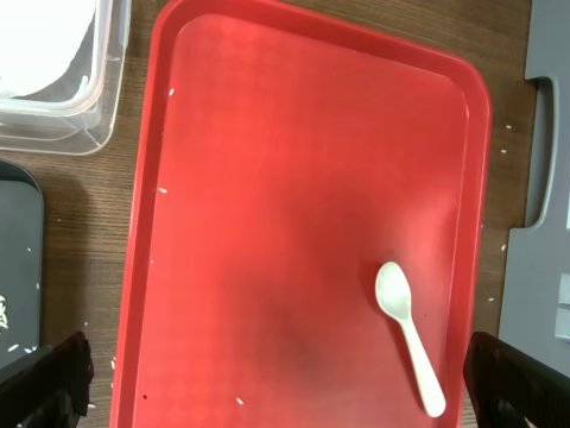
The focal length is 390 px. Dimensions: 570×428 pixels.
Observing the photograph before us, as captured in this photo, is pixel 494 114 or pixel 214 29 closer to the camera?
pixel 214 29

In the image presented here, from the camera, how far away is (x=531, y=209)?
38.7 cm

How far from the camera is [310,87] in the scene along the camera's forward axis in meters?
0.312

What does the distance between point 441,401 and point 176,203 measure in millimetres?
293

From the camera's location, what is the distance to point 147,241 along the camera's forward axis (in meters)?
0.272

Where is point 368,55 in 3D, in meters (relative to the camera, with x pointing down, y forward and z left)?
(-0.135, 0.329, -0.071)

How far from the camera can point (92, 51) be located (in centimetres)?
25.3

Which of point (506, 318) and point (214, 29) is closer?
point (214, 29)

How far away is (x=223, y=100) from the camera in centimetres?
29.0

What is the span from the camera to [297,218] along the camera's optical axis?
0.311m

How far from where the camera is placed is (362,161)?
1.079 ft

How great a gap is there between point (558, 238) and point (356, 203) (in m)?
0.187

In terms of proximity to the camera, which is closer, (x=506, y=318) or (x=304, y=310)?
(x=304, y=310)

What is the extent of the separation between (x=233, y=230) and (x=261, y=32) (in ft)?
0.507

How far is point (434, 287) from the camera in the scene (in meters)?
0.355

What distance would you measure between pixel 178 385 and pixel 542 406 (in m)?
0.263

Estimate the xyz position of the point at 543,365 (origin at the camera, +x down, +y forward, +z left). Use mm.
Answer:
(29, 74, -50)
